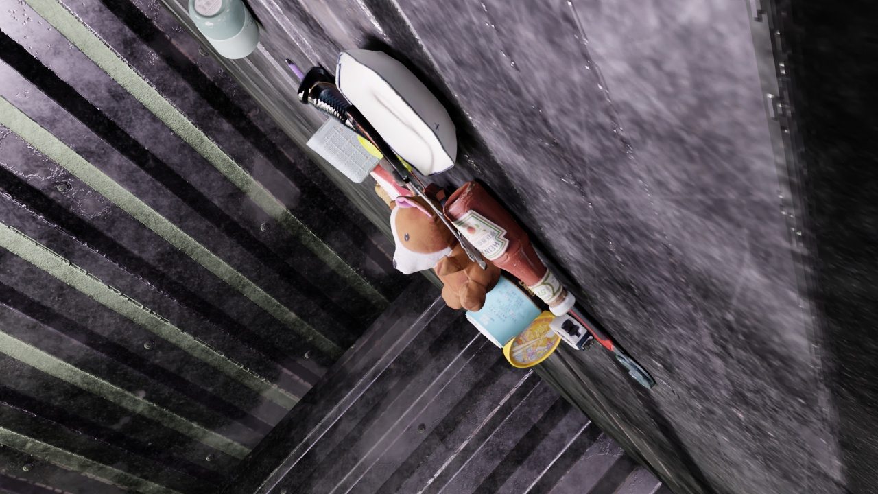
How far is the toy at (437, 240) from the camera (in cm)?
93.2
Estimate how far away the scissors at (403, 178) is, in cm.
77.0
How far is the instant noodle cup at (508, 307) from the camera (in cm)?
98.3
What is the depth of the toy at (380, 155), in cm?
99.0
